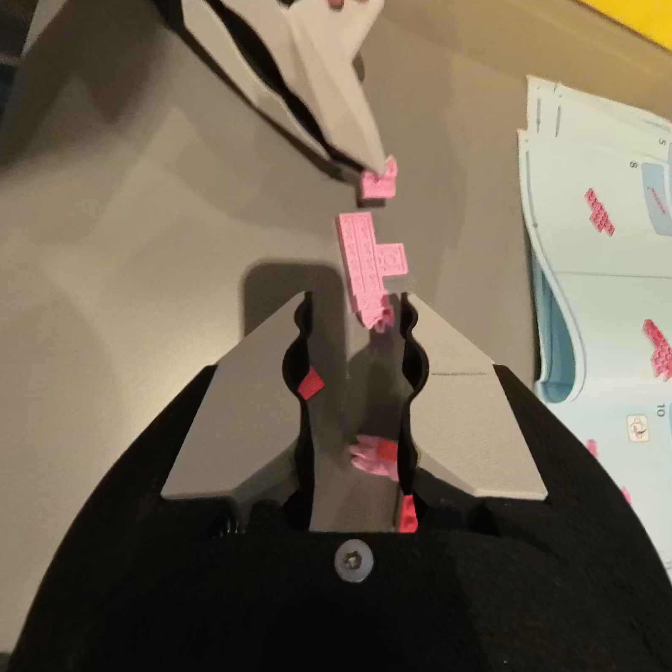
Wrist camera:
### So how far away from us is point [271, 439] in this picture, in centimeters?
approximately 7.5 centimeters

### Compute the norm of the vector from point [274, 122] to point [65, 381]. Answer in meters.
approximately 0.148 meters

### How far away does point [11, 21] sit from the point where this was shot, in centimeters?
approximately 76.2 centimeters

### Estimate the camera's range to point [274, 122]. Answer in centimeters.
approximately 16.7 centimeters

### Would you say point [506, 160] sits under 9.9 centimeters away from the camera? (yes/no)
no

